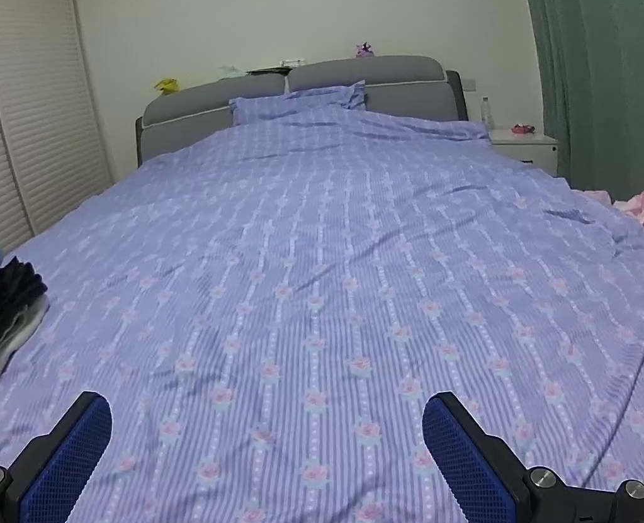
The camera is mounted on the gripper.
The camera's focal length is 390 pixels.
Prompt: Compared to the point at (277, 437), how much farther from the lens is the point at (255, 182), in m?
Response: 0.75 meters

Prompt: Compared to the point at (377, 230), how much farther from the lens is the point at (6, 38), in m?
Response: 0.62 meters

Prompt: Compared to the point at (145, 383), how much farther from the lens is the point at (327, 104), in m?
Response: 1.36 meters

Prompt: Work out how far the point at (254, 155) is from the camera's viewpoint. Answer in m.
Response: 1.46 meters

